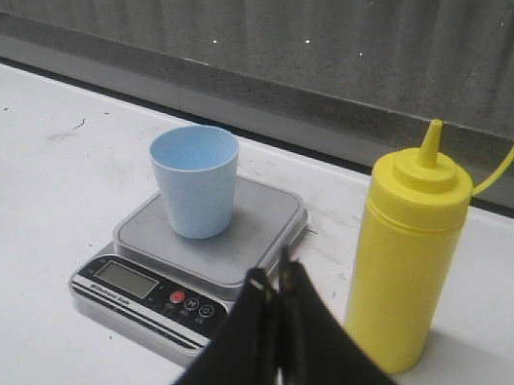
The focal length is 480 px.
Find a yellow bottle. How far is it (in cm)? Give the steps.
Location: (419, 195)
Edge pixels: (372, 176), (462, 224)
Apparent size = √((462 - 372)² + (224 - 176)²) = 102 px
Physical size ≈ 6.1 cm
Distance from the camera = focal length · physical size / apparent size = 480 · 6.1 / 102 = 28.7 cm
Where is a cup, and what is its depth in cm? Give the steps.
Location: (194, 158)
Edge pixels: (194, 126), (194, 238)
Apparent size = 238 - 126 = 112 px
Physical size ≈ 10.0 cm
Distance from the camera = focal length · physical size / apparent size = 480 · 10.0 / 112 = 42.9 cm
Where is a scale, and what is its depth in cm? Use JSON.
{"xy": [157, 286], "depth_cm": 40.4}
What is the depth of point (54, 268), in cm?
44.6
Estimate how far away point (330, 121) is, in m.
0.576
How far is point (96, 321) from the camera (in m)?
0.398
